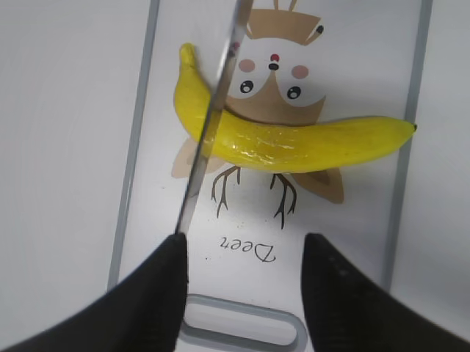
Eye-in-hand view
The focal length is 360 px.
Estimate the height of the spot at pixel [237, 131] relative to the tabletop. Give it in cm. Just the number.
3.9
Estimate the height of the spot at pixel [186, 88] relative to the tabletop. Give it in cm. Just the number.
3.3
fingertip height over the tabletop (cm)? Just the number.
17.8
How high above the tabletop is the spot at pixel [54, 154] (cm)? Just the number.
0.0
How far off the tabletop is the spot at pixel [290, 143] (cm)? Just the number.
4.1
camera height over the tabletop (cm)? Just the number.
29.7
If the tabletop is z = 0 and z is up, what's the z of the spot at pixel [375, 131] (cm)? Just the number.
3.8
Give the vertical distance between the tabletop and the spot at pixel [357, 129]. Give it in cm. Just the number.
3.9
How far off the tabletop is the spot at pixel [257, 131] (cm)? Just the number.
3.8
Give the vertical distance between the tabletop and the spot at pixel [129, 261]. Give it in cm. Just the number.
0.0
